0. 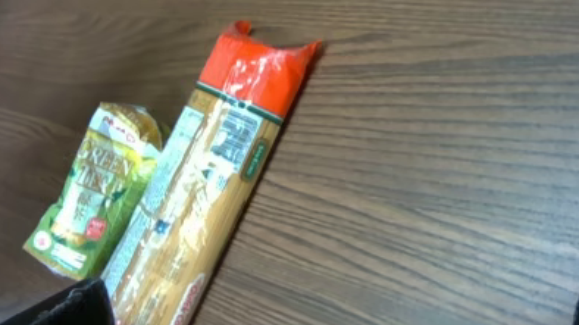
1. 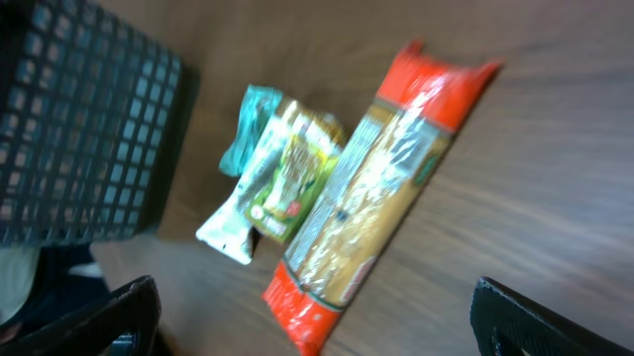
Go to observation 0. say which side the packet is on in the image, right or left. left
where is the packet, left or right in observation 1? right
